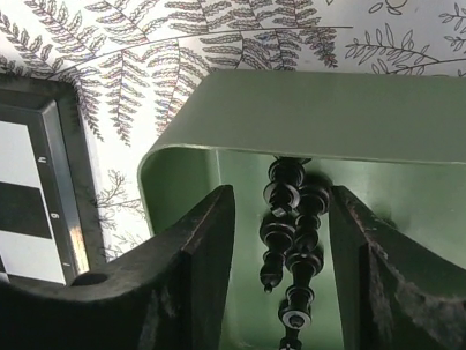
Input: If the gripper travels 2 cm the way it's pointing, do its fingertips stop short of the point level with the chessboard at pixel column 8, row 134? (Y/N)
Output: Y
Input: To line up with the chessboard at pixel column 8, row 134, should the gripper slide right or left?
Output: left
